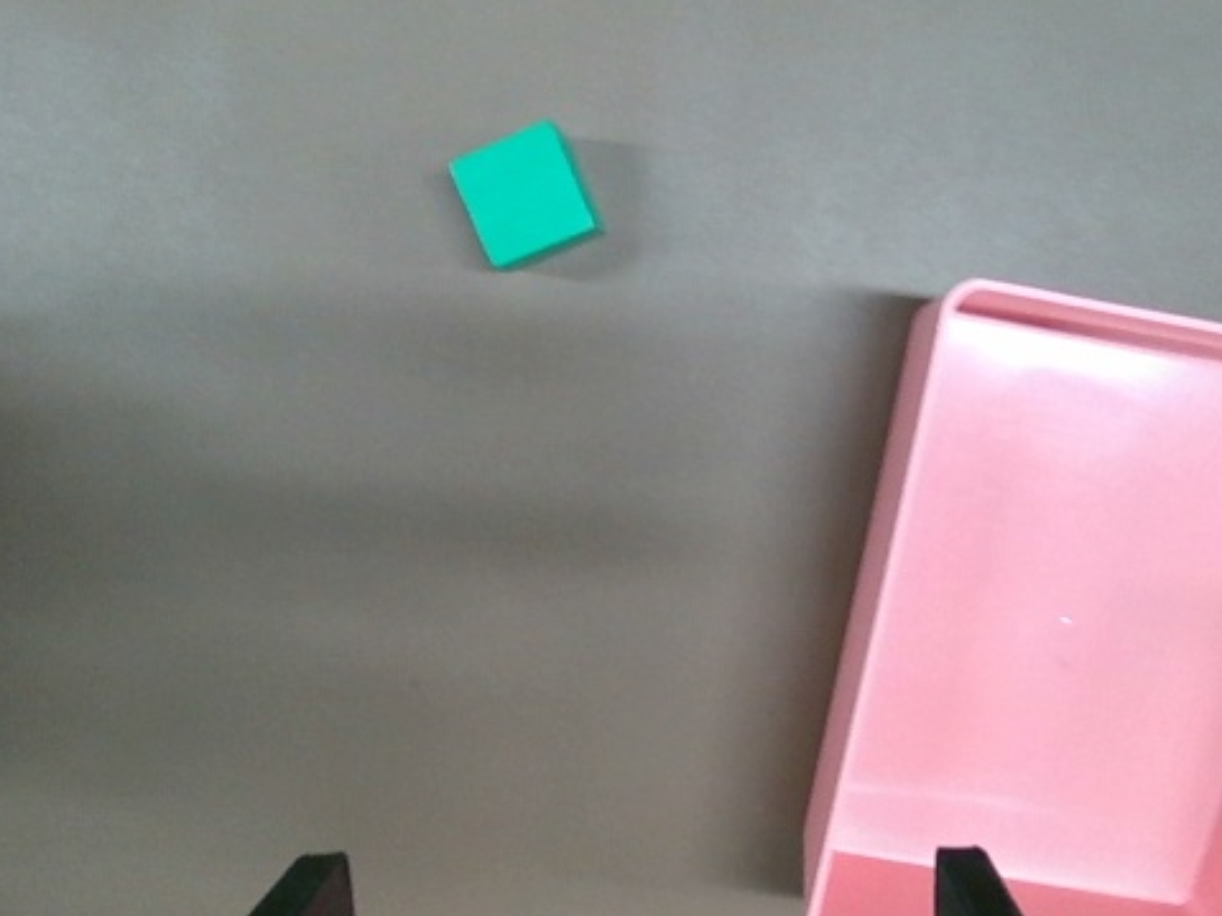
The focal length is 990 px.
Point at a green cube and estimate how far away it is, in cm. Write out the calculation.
Location: (526, 195)
Opposite edges: (501, 139), (550, 253)
Size in pixels = sqrt((550 - 501)^2 + (253 - 139)^2) = 124 px
Physical size: about 5.2 cm
Depth = focal length * physical size / size in pixels = 990 * 5.2 / 124 = 41.5 cm
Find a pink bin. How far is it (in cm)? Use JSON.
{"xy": [1172, 557], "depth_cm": 50.8}
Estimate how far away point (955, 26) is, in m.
0.452
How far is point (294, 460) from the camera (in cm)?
50.1
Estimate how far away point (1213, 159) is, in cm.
46.3
